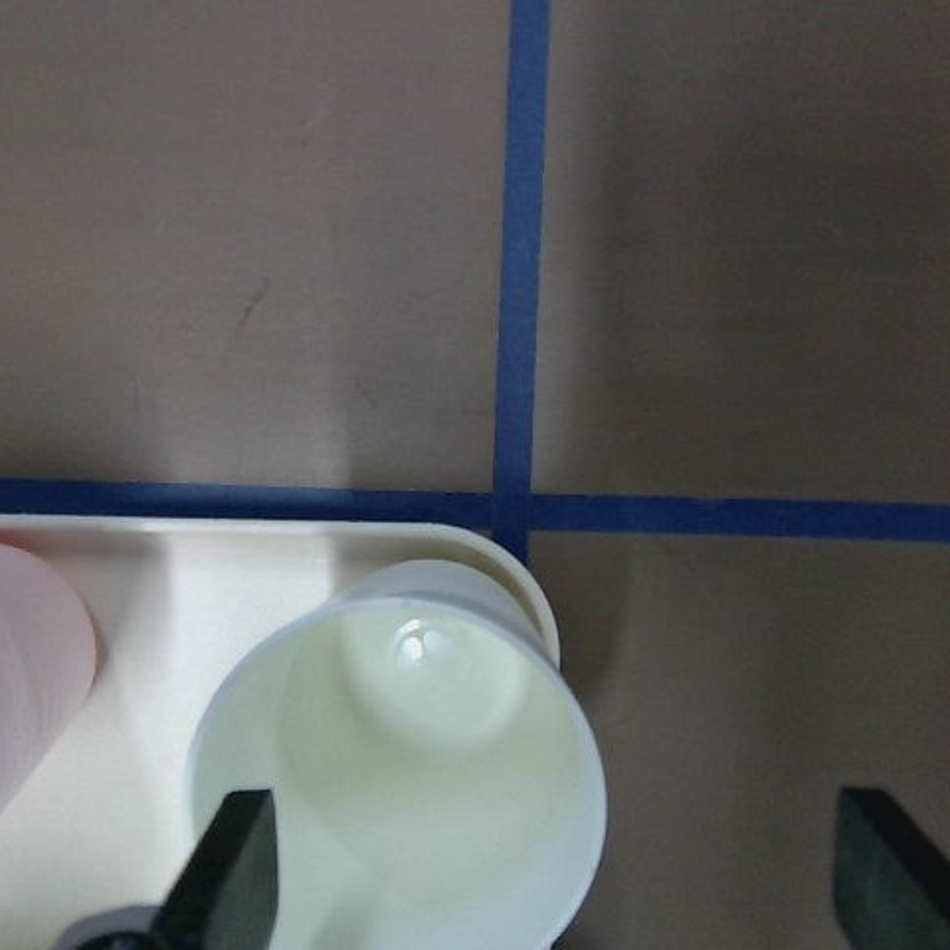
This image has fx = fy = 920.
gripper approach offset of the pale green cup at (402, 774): 3.3 in
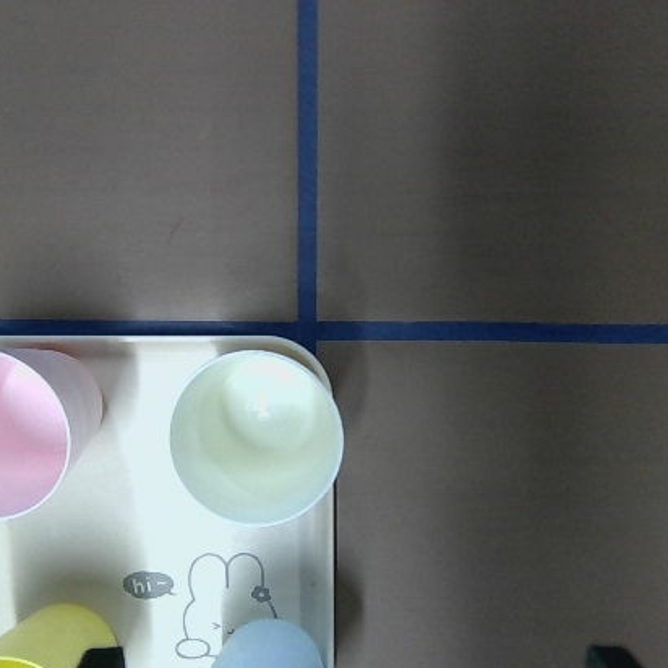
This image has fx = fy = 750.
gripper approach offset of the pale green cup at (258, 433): 9.8 in
